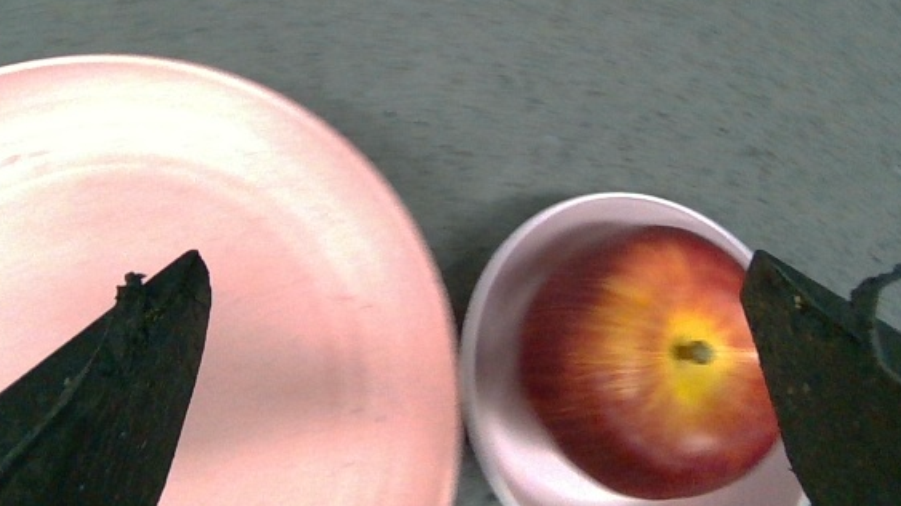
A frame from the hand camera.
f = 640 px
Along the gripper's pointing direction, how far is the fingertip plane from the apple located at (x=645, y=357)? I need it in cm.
4.4 centimetres

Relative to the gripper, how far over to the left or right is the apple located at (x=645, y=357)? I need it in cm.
5.4 centimetres to the right

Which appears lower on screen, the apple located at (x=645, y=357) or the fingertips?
the apple located at (x=645, y=357)

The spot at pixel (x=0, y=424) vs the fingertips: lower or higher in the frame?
lower

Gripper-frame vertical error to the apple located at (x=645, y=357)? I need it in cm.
6.6 centimetres down

